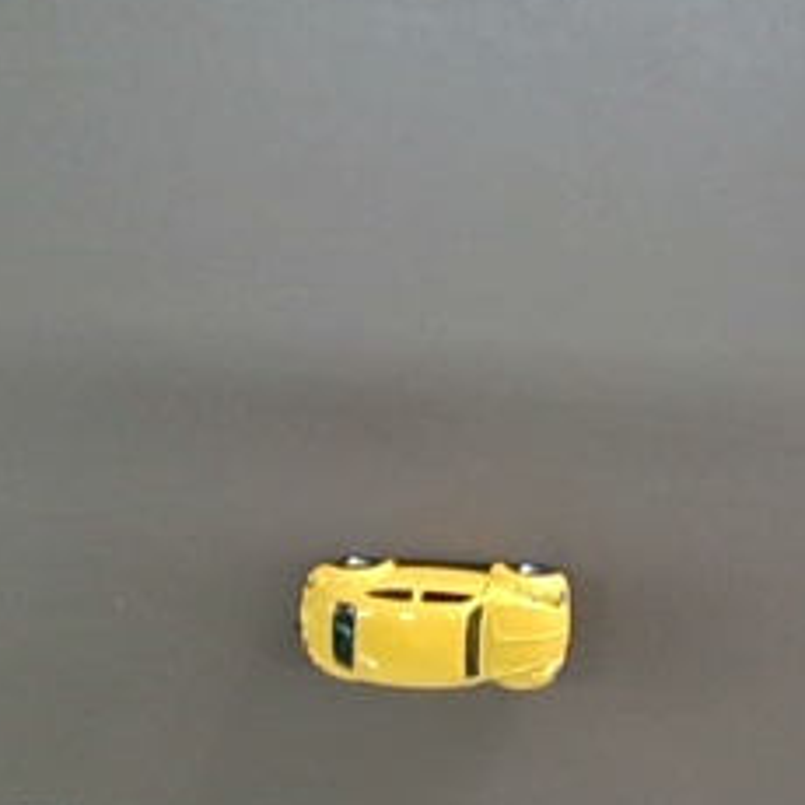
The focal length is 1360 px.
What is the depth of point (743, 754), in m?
0.56
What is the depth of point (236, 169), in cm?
52.1
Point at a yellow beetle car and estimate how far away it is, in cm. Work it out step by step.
Pixel: (386, 624)
Edge pixels: (299, 619), (568, 630)
Span in pixels = sqrt((568 - 299)^2 + (630 - 619)^2) = 269 px
Real span ≈ 10.4 cm
Depth = focal length * real span / span in pixels = 1360 * 10.4 / 269 = 52.6 cm
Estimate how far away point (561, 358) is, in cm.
53.7
